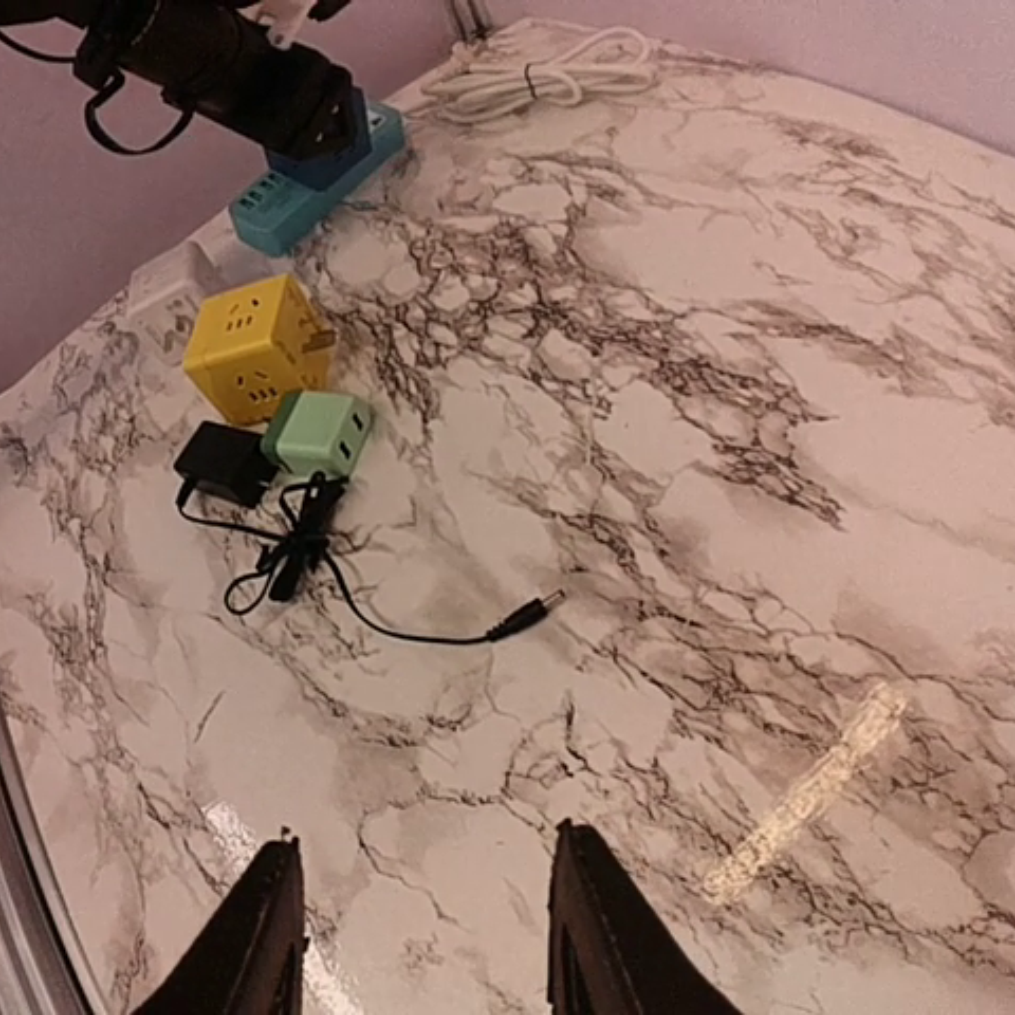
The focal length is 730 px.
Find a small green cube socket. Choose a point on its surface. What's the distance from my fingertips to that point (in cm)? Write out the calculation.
Where the fingertips would meet: at (415, 871), depth ≈ 9.4 cm
Small green cube socket: at (320, 428), depth ≈ 36.4 cm
Forward = object depth - fingertip depth = 36.4 - 9.4 = 27.0 cm
Right of the fingertips ≈ -4.5 cm
Down from the fingertips ≈ -8.9 cm
Distance = √(forward² + right² + down²) = √(27.0² + (-4.5)² + (-8.9)²) = 28.8 cm
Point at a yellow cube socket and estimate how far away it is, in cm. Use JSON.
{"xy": [263, 343], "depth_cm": 36.7}
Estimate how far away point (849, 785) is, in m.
0.214
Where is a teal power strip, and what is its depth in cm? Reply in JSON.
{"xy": [278, 212], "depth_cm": 50.0}
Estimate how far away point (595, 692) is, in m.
0.269
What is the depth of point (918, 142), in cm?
35.9
